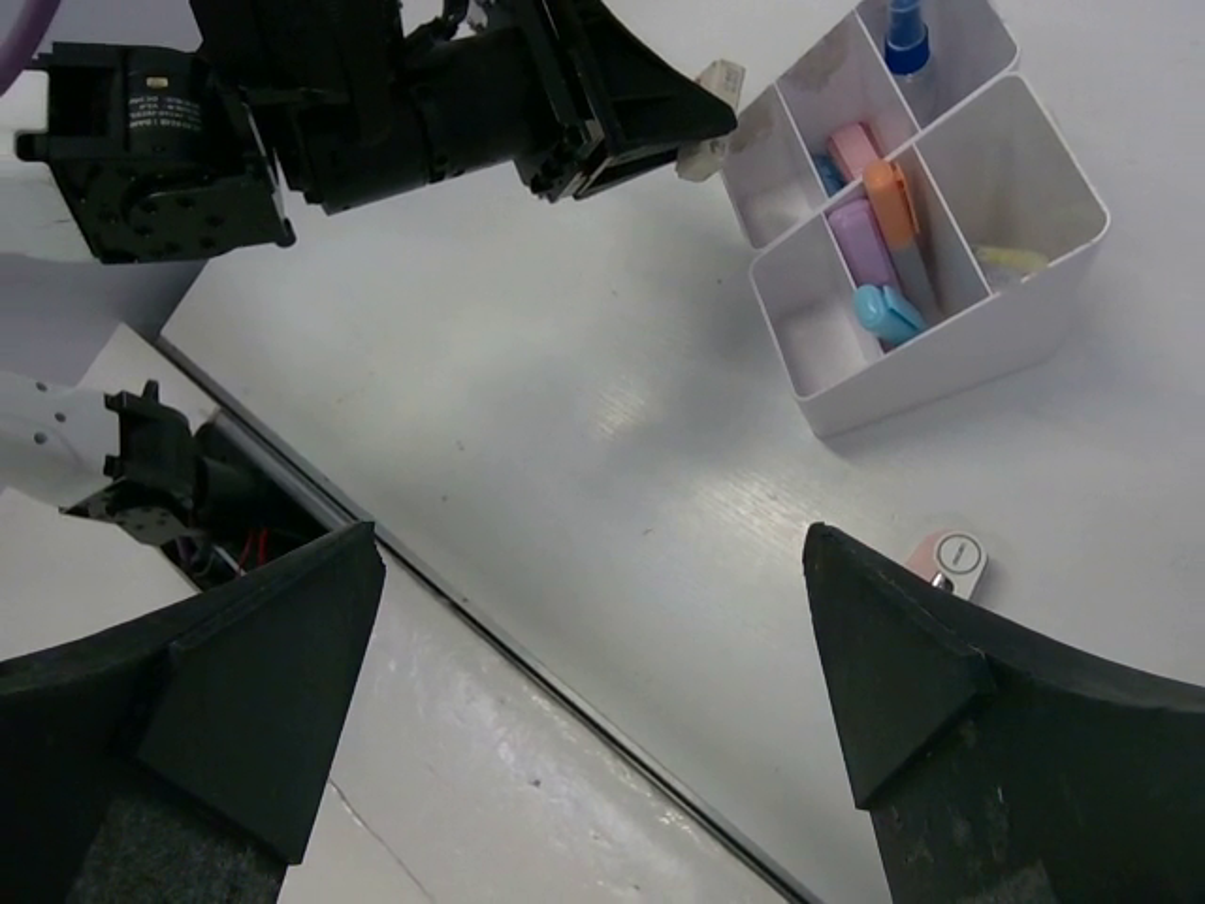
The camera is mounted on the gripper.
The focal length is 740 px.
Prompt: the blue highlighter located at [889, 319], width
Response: 2.2 cm

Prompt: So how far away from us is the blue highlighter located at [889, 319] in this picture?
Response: 34.5 cm

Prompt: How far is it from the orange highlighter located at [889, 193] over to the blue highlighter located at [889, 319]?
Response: 6.6 cm

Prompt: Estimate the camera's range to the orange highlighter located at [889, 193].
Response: 35.9 cm

